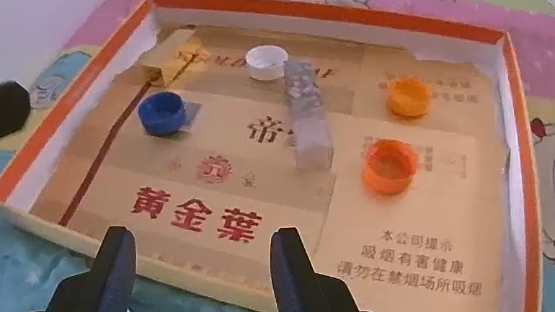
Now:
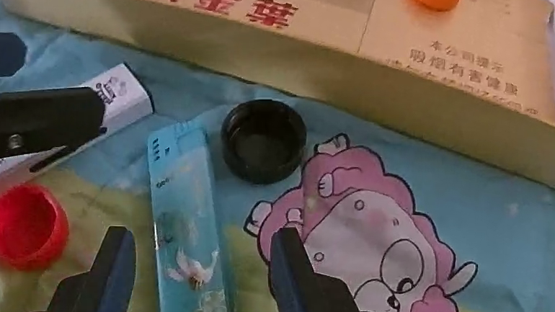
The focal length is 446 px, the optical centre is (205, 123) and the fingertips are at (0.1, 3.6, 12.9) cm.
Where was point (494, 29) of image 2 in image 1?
[446, 200]
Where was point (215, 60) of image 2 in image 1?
[191, 283]
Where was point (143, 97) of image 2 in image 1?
out of view
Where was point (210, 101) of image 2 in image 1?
out of view
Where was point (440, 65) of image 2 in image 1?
[389, 257]
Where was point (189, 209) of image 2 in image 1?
out of view
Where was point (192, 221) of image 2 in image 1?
out of view
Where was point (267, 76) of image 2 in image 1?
[235, 296]
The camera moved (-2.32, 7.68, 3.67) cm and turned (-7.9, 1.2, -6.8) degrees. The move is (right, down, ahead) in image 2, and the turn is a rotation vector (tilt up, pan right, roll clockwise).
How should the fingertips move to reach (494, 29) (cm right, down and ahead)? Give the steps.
Same point in image 1: (446, 200)
Lens distortion: too large to triangulate
Depth by eye ~ 19.1 cm
Right of the camera ~ 14.9 cm
Down from the camera ~ -4.8 cm
Offset = (right, down, depth) - fingertips = (14.9, -4.8, 19.1) - (0.1, 3.6, 12.9) = (14.8, -8.4, 6.2) cm
Between the fingers? no
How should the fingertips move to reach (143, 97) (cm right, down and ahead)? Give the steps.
Same point in image 1: out of view, so can't triangulate
Depth by eye ~ 17.2 cm
Right of the camera = (x - centre x) * depth / focal length = (143 - 205) * 17.2 / 446 = -2.4 cm
Down from the camera = (y - centre y) * depth / focal length = (97 - 123) * 17.2 / 446 = -1.0 cm
Offset = (right, down, depth) - fingertips = (-2.4, -1.0, 17.2) - (0.1, 3.6, 12.9) = (-2.5, -4.6, 4.3) cm
Between the fingers? no
